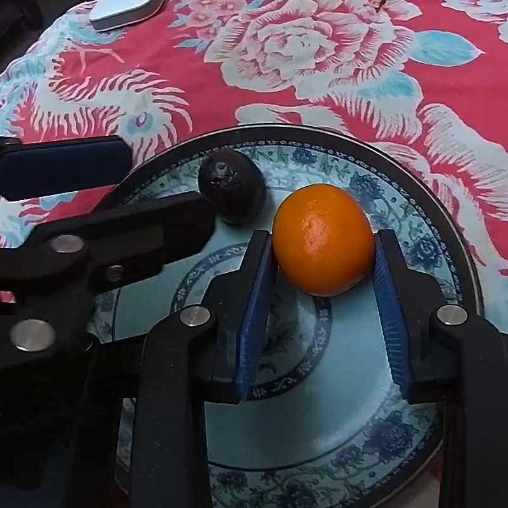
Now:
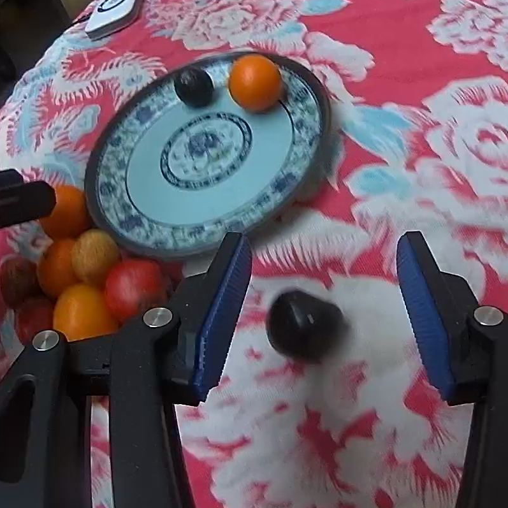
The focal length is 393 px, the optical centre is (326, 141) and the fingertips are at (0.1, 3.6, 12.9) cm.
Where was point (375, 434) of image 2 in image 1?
out of view
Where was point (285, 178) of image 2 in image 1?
[389, 424]
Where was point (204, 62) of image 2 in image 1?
[253, 144]
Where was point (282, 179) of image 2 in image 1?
[384, 425]
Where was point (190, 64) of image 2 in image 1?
[230, 135]
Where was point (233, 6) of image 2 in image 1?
[303, 20]
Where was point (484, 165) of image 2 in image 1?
out of view
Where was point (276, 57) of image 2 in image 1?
[374, 153]
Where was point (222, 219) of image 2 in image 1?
[274, 474]
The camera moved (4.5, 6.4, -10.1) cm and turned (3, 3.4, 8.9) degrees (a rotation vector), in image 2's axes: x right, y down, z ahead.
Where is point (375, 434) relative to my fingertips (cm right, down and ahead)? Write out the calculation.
Match in image 1: out of view, so can't triangulate
Estimated depth ≈ 11.3 cm
Right of the camera ≈ 1.8 cm
Down from the camera ≈ 10.7 cm
From the fingertips = (right, down, depth) - fingertips = (1.8, 10.7, 11.3) - (0.1, 3.6, 12.9) = (1.7, 7.1, -1.6) cm
Between the fingers? no
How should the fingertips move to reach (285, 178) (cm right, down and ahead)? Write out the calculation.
Match in image 1: (389, 424)
Lens distortion: too large to triangulate
Estimated depth ≈ 18.6 cm
Right of the camera = (x - centre x) · depth / focal length = (285 - 326) · 18.6 / 393 = -1.9 cm
Down from the camera = (y - centre y) · depth / focal length = (178 - 141) · 18.6 / 393 = 1.8 cm
From the fingertips = (right, down, depth) - fingertips = (-1.9, 1.8, 18.6) - (0.1, 3.6, 12.9) = (-2.0, -1.8, 5.7) cm
Between the fingers? no
